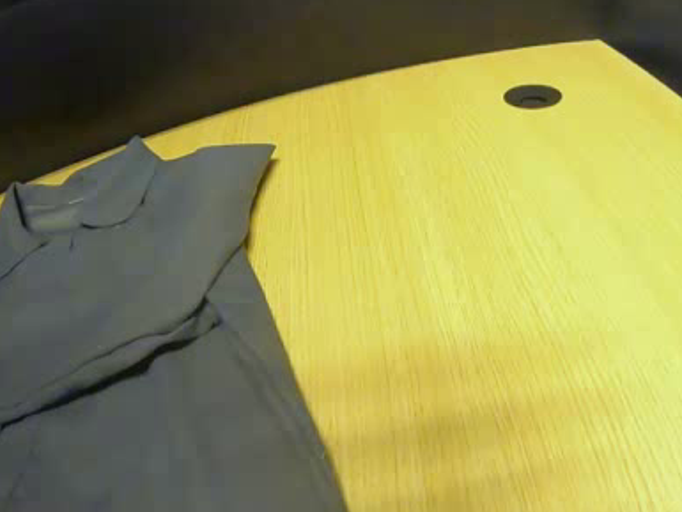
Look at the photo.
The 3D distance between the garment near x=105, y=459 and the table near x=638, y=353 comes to 0.307 metres.
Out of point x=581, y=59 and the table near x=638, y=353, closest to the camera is the table near x=638, y=353.
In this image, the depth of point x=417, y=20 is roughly 0.552 metres.
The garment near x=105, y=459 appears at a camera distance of 0.290 metres.
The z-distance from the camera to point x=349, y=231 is 0.403 metres.
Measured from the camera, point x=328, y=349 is 0.322 metres away.
